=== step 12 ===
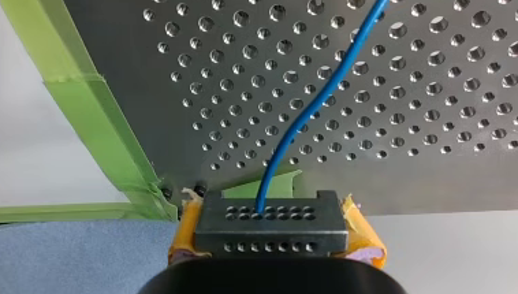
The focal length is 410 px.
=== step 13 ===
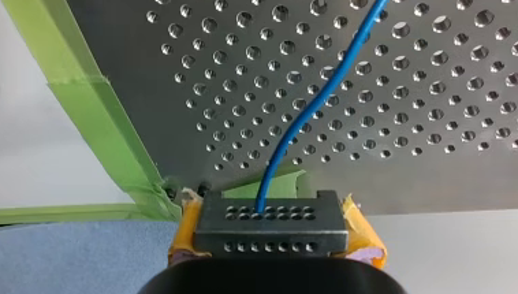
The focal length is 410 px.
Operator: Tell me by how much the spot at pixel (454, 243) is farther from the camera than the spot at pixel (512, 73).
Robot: Approximately 123 millimeters
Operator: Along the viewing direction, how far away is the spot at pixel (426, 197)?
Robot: Approximately 307 millimeters
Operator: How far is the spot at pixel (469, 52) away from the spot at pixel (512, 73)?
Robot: Approximately 28 millimeters
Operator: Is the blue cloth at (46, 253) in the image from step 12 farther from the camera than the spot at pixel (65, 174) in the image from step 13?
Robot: Yep
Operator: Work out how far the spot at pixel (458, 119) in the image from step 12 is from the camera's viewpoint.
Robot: Approximately 254 millimeters
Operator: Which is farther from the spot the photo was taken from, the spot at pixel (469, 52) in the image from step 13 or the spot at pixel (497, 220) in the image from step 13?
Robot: The spot at pixel (497, 220) in the image from step 13
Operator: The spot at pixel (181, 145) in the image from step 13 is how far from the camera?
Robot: Approximately 302 millimeters
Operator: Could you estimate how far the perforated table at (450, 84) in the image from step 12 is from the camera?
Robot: Approximately 238 millimeters
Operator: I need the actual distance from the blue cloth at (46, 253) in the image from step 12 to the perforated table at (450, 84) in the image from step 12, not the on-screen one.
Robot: Approximately 409 millimeters
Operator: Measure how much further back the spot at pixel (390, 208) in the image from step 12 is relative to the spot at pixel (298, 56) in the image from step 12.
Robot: Approximately 83 millimeters
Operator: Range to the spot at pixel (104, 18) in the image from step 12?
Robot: Approximately 237 millimeters
